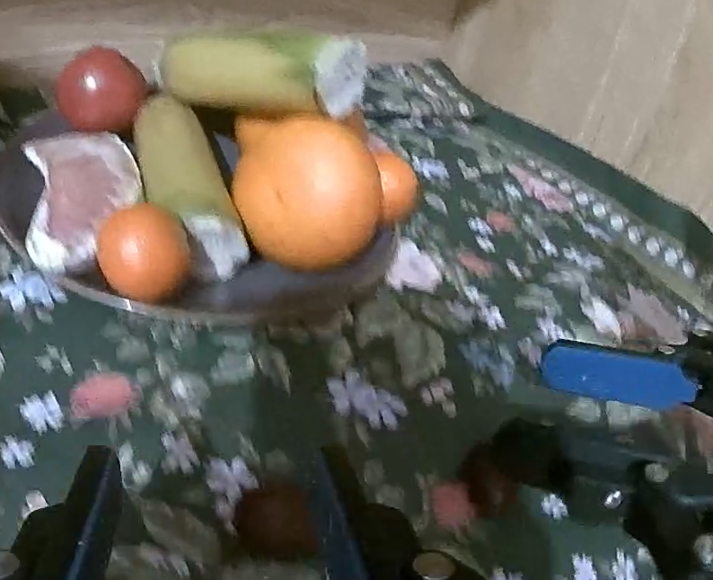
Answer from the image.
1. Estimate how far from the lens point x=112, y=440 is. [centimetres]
roughly 15.4 cm
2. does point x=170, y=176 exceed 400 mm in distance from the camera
no
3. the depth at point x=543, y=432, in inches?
roughly 5.7 in
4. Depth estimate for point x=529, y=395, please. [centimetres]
roughly 22.5 cm
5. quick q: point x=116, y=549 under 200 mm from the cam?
yes
